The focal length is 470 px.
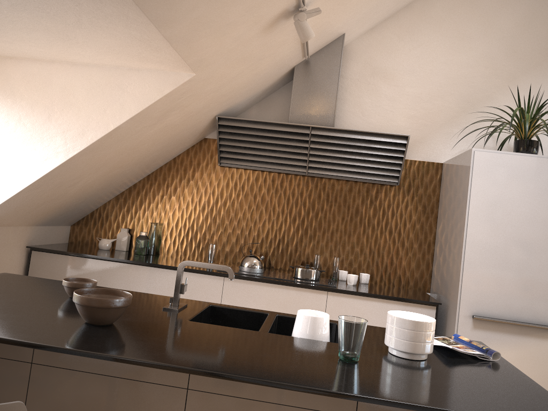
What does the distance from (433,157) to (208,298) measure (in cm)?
216

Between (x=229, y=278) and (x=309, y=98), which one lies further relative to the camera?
(x=309, y=98)

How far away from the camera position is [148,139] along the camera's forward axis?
11.3 feet

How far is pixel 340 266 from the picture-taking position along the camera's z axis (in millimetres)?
3982

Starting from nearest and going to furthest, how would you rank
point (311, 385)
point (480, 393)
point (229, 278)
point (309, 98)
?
point (311, 385), point (480, 393), point (229, 278), point (309, 98)

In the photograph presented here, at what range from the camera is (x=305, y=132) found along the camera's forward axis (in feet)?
12.4

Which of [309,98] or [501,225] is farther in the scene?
[309,98]

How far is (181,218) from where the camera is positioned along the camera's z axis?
4.15 metres

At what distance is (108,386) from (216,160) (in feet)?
8.56

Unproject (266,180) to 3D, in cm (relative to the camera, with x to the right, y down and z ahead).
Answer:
(-7, -4, 410)

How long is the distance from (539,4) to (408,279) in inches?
101

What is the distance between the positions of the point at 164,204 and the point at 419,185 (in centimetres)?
220

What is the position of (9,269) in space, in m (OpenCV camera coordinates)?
(-1.93, 0.62, 3.47)

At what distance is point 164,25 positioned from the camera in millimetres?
2250

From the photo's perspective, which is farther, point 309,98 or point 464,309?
point 309,98

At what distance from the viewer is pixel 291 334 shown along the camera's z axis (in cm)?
227

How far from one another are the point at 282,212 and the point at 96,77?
185 centimetres

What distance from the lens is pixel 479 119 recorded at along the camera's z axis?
156 inches

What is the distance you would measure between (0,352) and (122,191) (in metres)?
2.52

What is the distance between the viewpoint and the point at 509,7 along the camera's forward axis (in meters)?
4.01

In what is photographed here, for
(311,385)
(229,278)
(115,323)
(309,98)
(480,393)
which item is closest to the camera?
(311,385)

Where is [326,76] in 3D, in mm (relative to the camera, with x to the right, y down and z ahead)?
(420, -873, 3813)

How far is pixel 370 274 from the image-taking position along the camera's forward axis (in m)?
3.95
